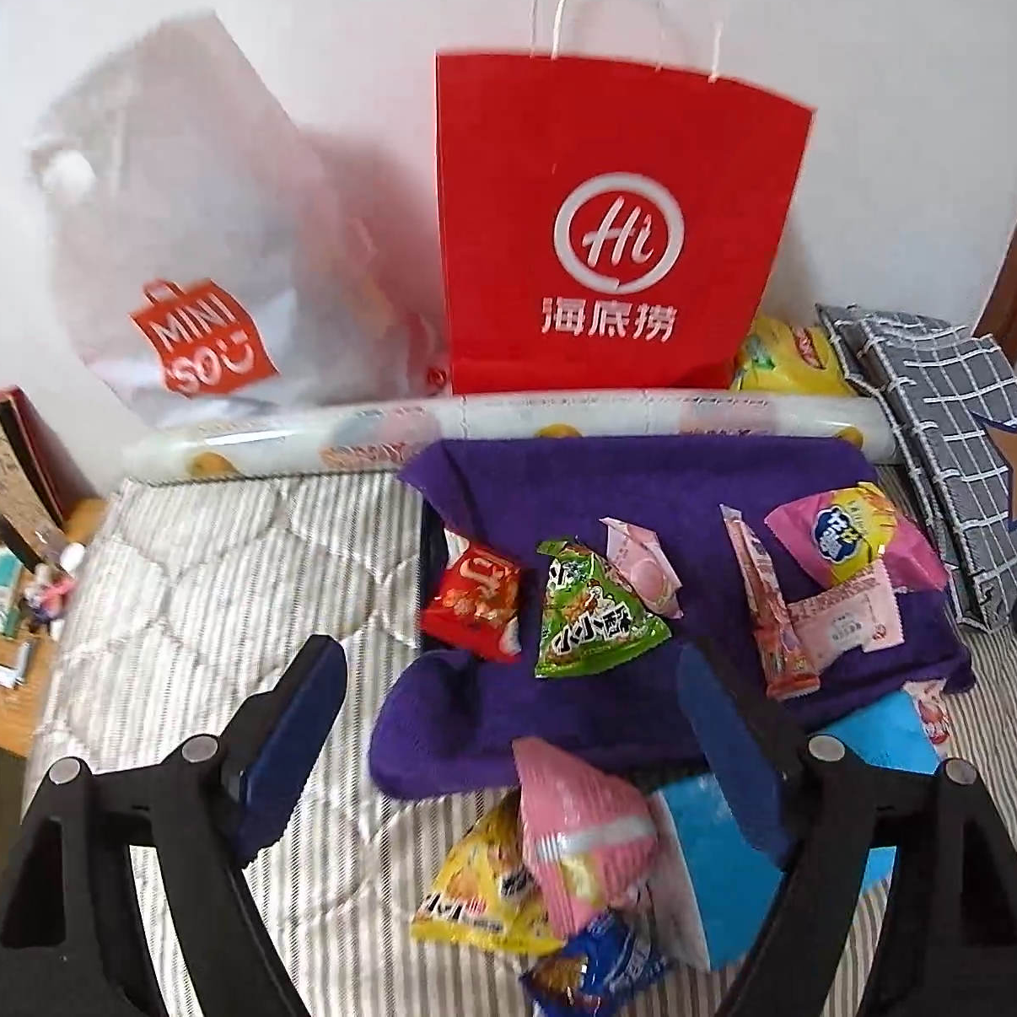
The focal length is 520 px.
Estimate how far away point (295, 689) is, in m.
0.09
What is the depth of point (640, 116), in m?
0.23
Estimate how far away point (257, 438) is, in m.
0.32
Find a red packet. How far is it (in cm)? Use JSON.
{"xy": [476, 596], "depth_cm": 26.5}
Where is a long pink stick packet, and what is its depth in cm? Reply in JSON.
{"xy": [771, 613], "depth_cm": 26.5}
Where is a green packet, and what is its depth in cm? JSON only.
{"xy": [594, 613], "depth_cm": 24.7}
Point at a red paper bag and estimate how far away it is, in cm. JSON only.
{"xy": [606, 217], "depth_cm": 28.2}
